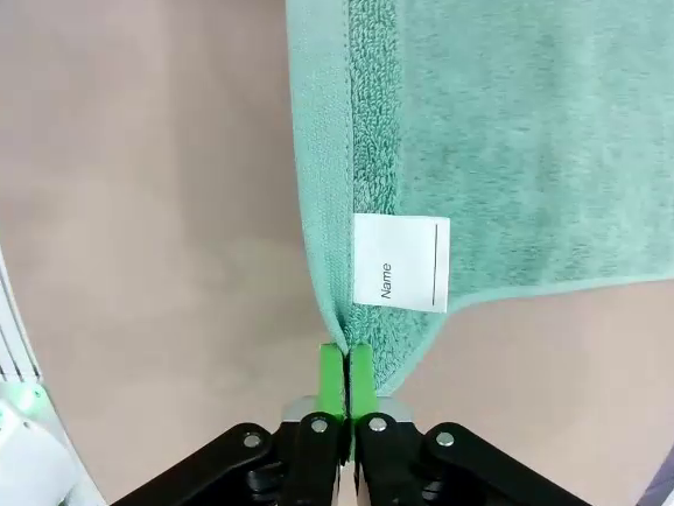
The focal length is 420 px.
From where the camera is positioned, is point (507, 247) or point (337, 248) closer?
point (337, 248)

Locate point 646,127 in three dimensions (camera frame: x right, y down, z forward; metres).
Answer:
(0.195, -0.081, 0.207)

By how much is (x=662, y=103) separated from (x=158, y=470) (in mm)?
435

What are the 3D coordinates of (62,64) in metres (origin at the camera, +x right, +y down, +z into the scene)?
(-0.139, -0.097, 0.168)

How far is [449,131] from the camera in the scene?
0.200 metres

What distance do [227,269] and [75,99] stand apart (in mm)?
122

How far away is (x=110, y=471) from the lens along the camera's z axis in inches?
10.37

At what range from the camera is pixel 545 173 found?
21.2 centimetres

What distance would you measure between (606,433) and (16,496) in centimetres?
60.8

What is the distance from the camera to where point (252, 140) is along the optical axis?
0.194 metres

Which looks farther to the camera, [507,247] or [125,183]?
[507,247]

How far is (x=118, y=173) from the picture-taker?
7.56 inches

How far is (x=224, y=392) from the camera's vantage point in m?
0.244

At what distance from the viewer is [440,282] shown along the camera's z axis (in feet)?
0.518

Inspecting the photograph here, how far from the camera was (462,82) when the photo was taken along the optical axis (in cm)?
19.2

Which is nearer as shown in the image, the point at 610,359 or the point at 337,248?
the point at 337,248

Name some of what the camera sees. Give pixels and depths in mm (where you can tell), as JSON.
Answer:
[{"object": "white label", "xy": [400, 264]}, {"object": "towel", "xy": [517, 118], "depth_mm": 201}]

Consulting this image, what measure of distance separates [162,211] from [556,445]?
34.5 centimetres
